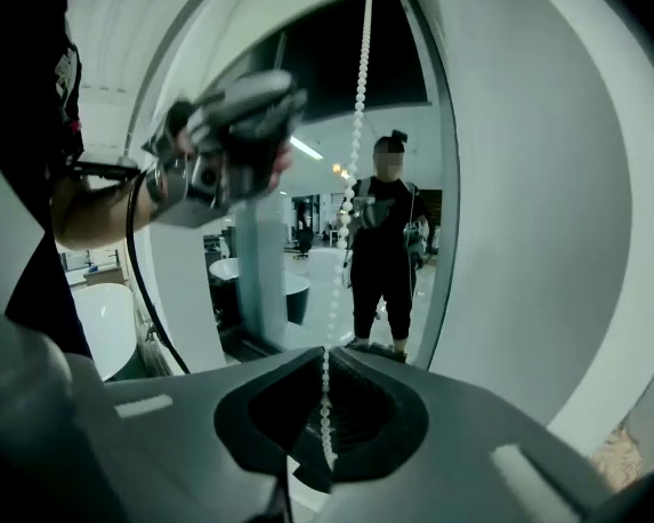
What's the depth of point 265,215 in this frame? Answer: 30.3 in.
What's the depth to point 259,275? Answer: 30.9 in.
From the camera, how far is point 188,299? Answer: 19.5 in.
Can you tell how far point 390,122 is from the camera? Answer: 80.4 in.
